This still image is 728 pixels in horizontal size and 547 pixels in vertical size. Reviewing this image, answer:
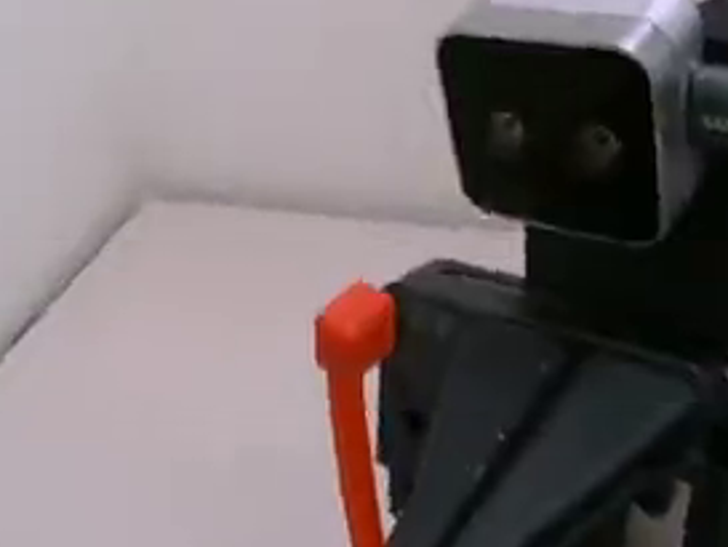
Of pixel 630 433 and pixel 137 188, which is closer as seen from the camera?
pixel 630 433

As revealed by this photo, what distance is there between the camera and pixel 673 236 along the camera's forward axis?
0.200 metres

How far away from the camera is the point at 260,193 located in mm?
1040

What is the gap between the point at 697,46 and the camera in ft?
0.575

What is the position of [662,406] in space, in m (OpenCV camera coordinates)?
(0.049, 0.022, 0.179)

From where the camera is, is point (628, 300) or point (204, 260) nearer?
point (628, 300)

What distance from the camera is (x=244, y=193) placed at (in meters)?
1.044

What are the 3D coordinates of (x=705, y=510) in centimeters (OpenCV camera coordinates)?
(6.0, 4.1, 19.2)

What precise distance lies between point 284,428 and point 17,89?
1.146 ft

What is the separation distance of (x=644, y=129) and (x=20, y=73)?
2.431 feet

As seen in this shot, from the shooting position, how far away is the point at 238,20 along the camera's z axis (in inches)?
37.14

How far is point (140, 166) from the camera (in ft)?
3.447

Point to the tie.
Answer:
(356,449)

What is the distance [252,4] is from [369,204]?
22.5cm

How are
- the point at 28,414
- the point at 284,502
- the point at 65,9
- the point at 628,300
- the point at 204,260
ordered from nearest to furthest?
the point at 628,300 < the point at 284,502 < the point at 28,414 < the point at 65,9 < the point at 204,260

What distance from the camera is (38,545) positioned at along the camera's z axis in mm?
656

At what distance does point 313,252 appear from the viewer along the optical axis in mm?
961

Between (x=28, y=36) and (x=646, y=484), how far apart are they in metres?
0.757
